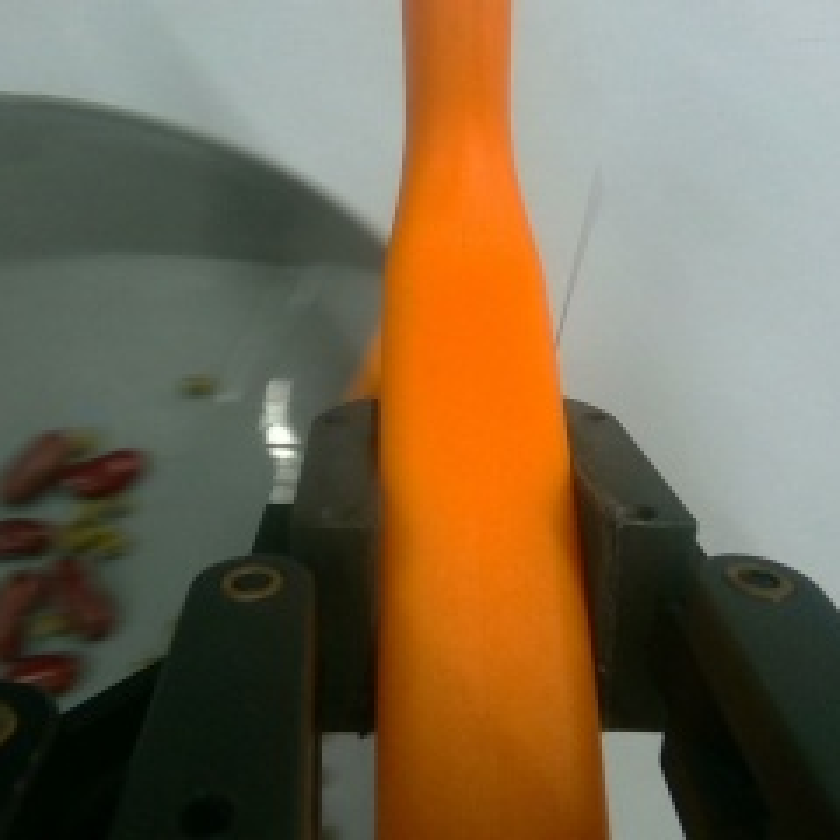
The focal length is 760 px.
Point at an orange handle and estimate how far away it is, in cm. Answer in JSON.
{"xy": [488, 698], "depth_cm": 7.4}
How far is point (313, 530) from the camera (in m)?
0.077
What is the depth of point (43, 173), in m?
0.194
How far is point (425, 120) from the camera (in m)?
0.119
